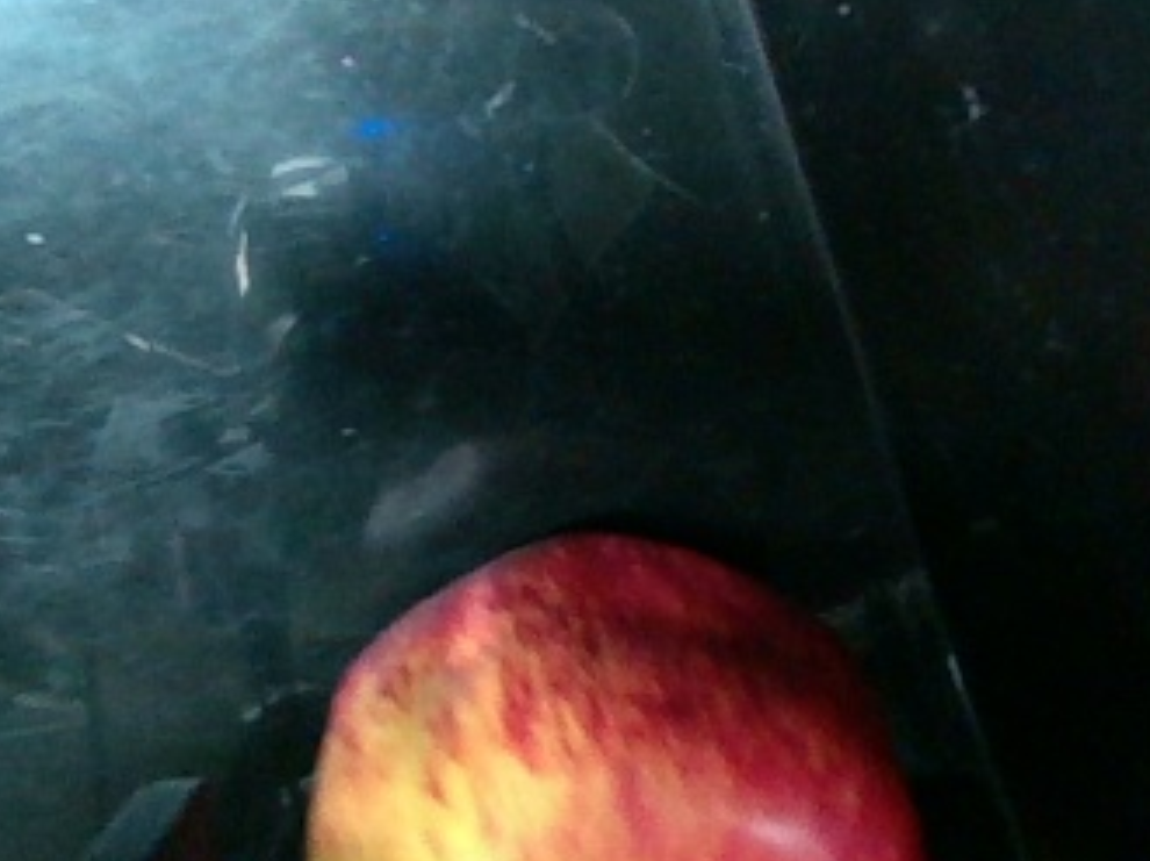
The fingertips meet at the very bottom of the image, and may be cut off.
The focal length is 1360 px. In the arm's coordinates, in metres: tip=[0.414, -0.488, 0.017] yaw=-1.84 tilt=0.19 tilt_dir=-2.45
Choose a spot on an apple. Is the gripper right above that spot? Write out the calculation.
Apple: at (611, 848)
Spot straight below the gripper: (567, 822)
Error right in the image ≈ 0.001 m
Error up in the image ≈ 0.027 m
Image right, in the arm's axes = (cos(yaw), sin(yaw)) = (cos(-1.84), sin(-1.84)) = (-0.266, -0.964)
Image up, in the arm's axes = (-sin(yaw), cos(yaw)) = (0.964, -0.266)
Move = error right × image right + error up × image up = 0.001 × (-0.266, -0.964) + 0.027 × (0.964, -0.266) = (0.026, -0.008) m
Goal = tip + move = (0.414, -0.488) + (0.026, -0.008) = (0.440, -0.496) m
Distance to move = √(0.026² + (-0.008)²) = 0.027 m
Lined up (within 0.02 m)? 0.027 ≥ 0.02, so no
